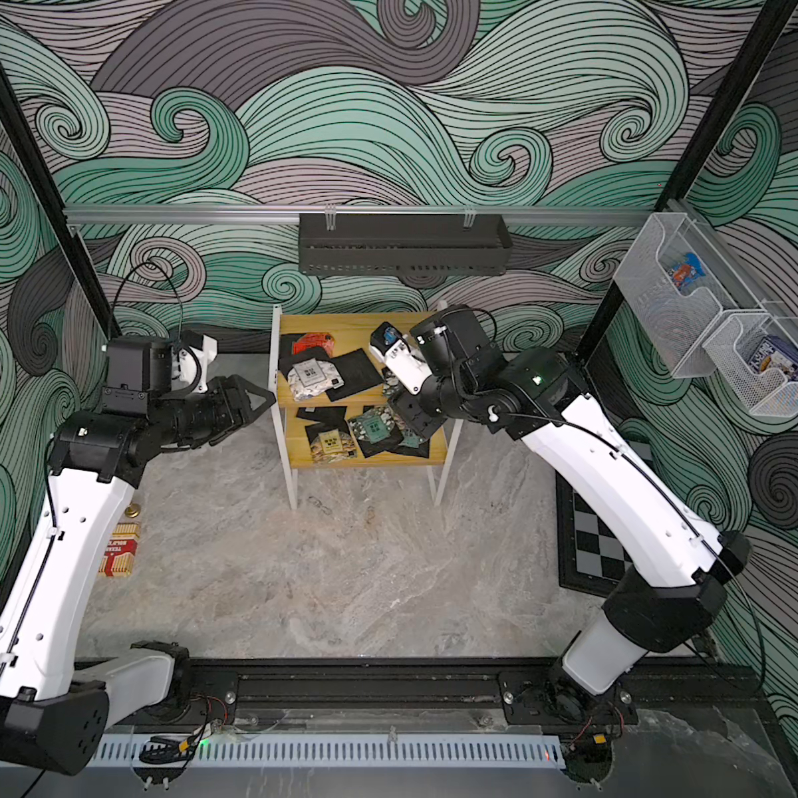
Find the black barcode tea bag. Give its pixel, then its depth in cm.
(328, 421), 90.1 cm
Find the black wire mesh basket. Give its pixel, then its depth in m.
(337, 244), 0.971 m
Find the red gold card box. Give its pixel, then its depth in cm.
(120, 546), 89.0 cm
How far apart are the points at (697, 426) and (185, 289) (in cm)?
109.2
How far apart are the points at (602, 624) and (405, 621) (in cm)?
36.1
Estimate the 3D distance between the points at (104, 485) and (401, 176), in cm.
79.0
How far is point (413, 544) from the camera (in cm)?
91.5
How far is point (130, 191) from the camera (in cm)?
95.2
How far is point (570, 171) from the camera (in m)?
0.93
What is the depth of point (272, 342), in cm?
75.9
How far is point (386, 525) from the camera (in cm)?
94.0
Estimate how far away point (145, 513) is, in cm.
95.5
